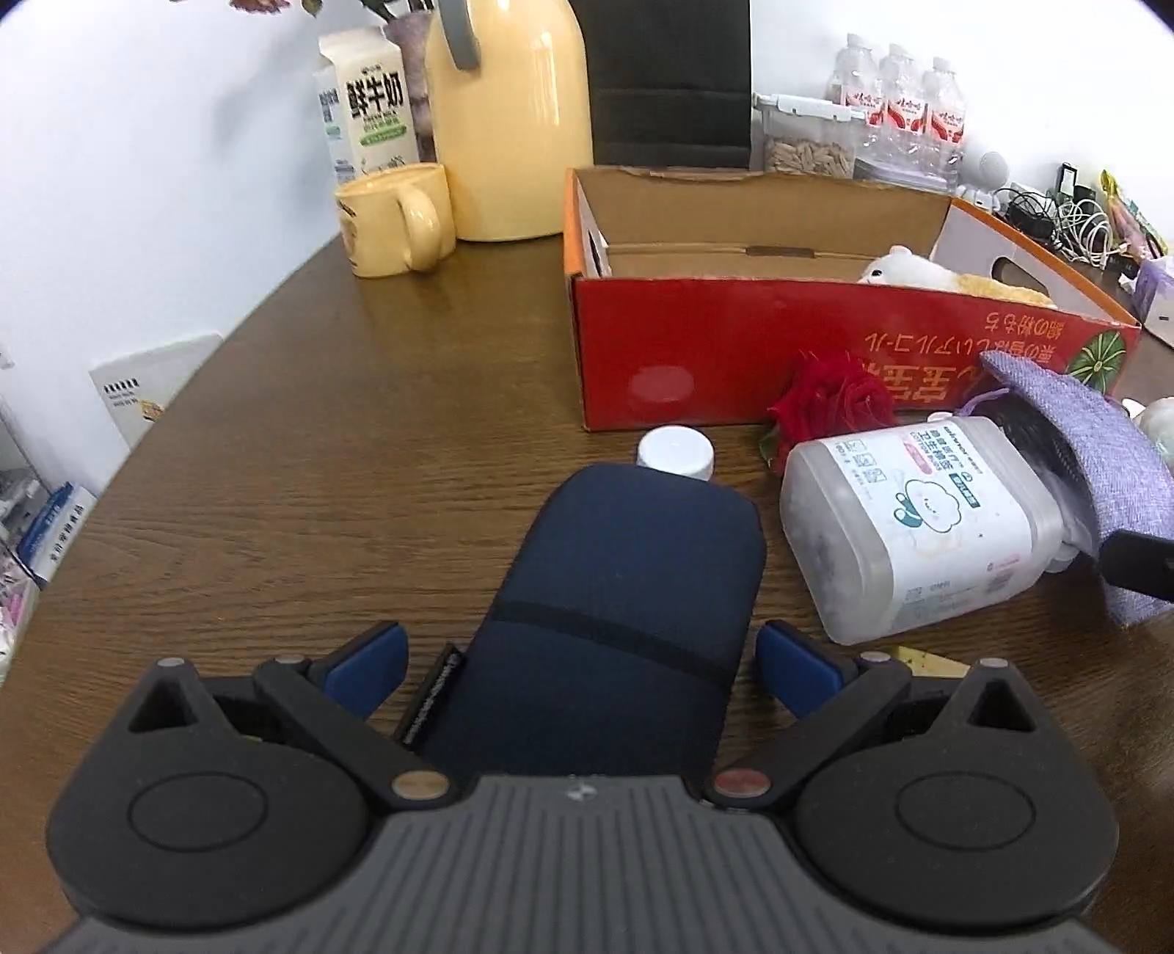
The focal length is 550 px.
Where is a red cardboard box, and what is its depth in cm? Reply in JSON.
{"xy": [808, 353], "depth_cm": 19.8}
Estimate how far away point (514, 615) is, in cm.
13.8
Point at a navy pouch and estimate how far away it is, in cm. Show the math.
Position in the image: (617, 602)
Endpoints: (490, 607), (738, 668)
Span in pixels = √((738 - 490)² + (668 - 607)²) = 255 px
True span ≈ 6.7 cm
Distance = focal length · true span / span in pixels = 550 · 6.7 / 255 = 14.5 cm
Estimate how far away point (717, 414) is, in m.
0.223
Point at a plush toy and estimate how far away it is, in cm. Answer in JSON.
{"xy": [910, 268], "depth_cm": 24.8}
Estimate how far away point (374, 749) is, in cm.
6.5
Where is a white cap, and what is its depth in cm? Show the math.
Position in the image: (676, 453)
Endpoints: (639, 441), (715, 458)
Span in pixels = √((715 - 639)² + (458 - 441)²) = 78 px
True span ≈ 3.0 cm
Distance = focal length · true span / span in pixels = 550 · 3.0 / 78 = 21.2 cm
